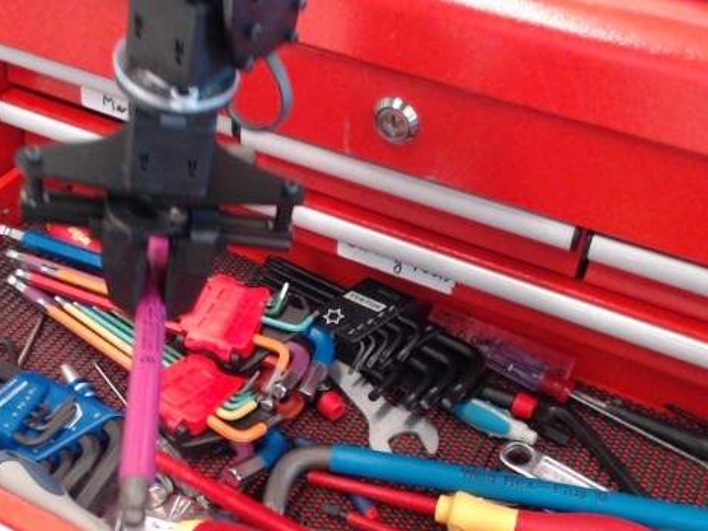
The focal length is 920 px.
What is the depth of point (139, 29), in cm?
27.9
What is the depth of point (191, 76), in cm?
27.9
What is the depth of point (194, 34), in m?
0.27
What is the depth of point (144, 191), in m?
0.32
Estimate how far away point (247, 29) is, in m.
0.27
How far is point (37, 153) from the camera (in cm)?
31.9
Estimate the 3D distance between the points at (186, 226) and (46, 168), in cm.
5.4
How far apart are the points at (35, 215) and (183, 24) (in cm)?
10.2
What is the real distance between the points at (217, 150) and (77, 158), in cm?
5.1
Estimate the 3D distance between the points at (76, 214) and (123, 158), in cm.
2.7
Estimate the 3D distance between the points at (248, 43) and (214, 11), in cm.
1.6
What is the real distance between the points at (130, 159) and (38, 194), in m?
0.04
